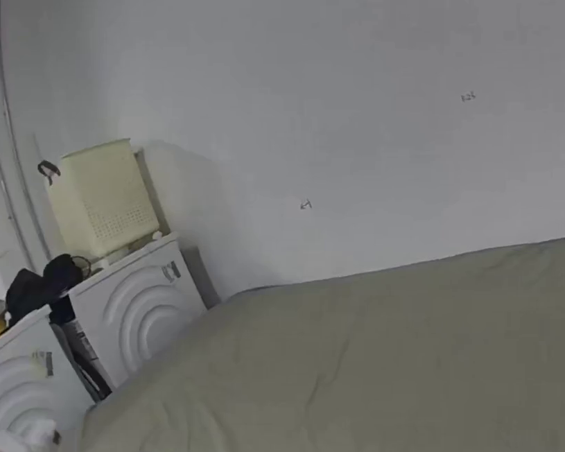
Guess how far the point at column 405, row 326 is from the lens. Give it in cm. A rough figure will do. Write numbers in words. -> seventy-three centimetres
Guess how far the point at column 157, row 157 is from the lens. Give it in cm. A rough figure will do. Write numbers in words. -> one hundred eighty-four centimetres
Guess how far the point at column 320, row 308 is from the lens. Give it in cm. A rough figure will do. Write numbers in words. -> one hundred five centimetres
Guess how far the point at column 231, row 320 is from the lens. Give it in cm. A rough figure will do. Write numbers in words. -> one hundred twenty-eight centimetres
